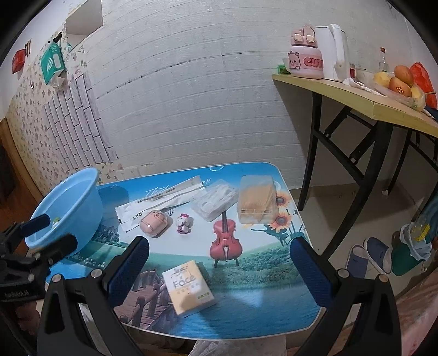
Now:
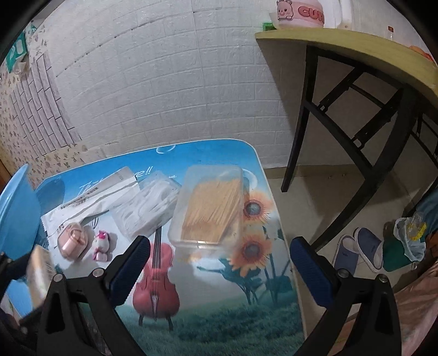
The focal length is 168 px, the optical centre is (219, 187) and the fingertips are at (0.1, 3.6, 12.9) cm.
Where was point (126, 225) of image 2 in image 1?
[204, 209]
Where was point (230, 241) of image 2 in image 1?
[269, 214]
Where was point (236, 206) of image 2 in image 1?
[270, 197]
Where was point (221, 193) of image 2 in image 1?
[262, 190]
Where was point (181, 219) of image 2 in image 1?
[241, 203]
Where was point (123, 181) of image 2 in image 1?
[193, 186]
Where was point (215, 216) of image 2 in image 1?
[260, 201]
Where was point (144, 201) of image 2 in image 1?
[214, 195]
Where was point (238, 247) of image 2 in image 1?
[273, 218]
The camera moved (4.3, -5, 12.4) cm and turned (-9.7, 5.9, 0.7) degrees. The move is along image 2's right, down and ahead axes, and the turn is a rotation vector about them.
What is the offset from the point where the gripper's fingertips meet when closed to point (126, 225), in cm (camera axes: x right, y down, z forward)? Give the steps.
In image 1: (204, 209)
Lens distortion: too large to triangulate
Estimated depth ≈ 15.1 cm
Right of the camera ≈ -9.7 cm
Down from the camera ≈ 3.9 cm
From the fingertips = (right, down, depth) - fingertips = (-9.7, 3.9, 15.1) - (0.1, 3.6, 12.9) = (-9.8, 0.3, 2.2) cm
Would the fingertips close on that exact spot? no
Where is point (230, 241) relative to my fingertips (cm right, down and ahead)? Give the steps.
In image 1: (269, 214)
Lens distortion: small
Without the rotation = (269, 214) rotated by (9.7, -5.9, -0.7) degrees = (250, 185)
Shift in y = 185 - 241 = -56 px
Pixels from centre = 185 - 187 = -2 px
Depth = (focal length · move down - pixels from centre · move ahead) / shift = (168 · (-5) - (-2) · 12.4) / (-56) = (-840 - (-24.8)) / (-56) = -815.2 / (-56) = 14.6 cm
Right of the camera = (x - centre x) · depth / focal length = (230 - 219) · 14.6 / 168 = 1.0 cm
Down from the camera = (y - centre y) · depth / focal length = (241 - 187) · 14.6 / 168 = 4.7 cm
From the fingertips = (right, down, depth) - fingertips = (1.0, 4.7, 14.6) - (0.1, 3.6, 12.9) = (0.9, 1.1, 1.7) cm
Would the fingertips close on that exact spot? maybe
